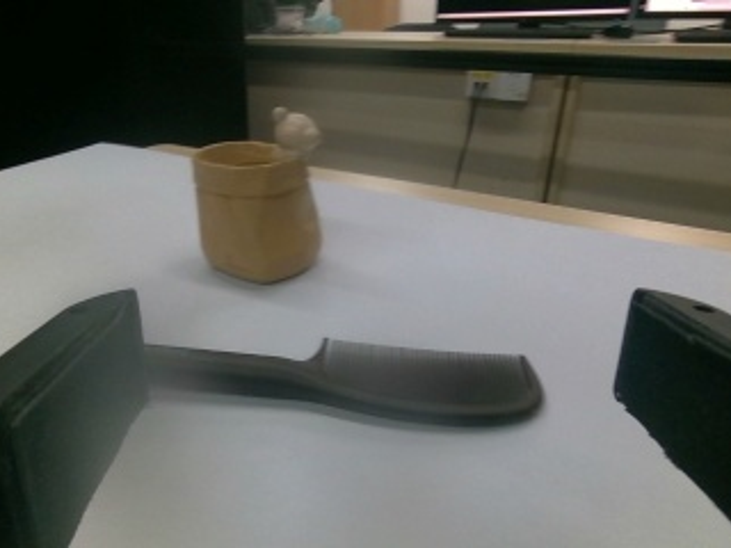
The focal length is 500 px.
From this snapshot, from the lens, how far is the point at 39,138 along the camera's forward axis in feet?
3.065

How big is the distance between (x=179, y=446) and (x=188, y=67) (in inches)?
49.02

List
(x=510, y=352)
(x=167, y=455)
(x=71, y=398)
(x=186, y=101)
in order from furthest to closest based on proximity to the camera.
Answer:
1. (x=186, y=101)
2. (x=510, y=352)
3. (x=167, y=455)
4. (x=71, y=398)

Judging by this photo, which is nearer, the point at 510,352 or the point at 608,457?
the point at 608,457

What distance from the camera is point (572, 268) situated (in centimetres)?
34.7

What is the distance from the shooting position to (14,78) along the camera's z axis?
2.841 ft

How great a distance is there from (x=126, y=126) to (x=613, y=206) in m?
1.302

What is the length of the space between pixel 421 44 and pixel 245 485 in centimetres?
143.8

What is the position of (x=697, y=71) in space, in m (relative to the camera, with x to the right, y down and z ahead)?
(0.755, -0.461, 1.170)

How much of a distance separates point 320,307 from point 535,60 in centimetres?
124.5

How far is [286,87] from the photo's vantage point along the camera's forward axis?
1735 millimetres

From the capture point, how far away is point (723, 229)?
1334mm

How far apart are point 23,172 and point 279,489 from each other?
54.6cm

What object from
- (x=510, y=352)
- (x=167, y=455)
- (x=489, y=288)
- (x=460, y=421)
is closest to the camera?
(x=167, y=455)

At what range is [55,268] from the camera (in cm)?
34.1

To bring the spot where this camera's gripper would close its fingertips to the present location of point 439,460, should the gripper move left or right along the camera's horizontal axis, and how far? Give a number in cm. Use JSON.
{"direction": "right", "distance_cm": 2.8}

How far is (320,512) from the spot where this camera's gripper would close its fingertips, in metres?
0.107

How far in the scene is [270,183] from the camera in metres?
0.298

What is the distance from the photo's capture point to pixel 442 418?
222mm

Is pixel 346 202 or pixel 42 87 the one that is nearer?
pixel 346 202

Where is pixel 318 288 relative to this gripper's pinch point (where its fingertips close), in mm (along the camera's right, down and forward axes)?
(-32, 3, 207)

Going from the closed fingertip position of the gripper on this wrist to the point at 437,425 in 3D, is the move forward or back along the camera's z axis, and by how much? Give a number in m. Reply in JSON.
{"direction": "forward", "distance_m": 0.106}

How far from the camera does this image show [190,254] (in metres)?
0.362

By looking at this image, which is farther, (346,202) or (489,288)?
(346,202)

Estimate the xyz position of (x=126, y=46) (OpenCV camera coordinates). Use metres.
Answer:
(-0.528, -0.503, 1.061)

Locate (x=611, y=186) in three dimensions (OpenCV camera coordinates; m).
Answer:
(0.684, -0.246, 1.425)

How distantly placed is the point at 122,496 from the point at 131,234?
0.860ft
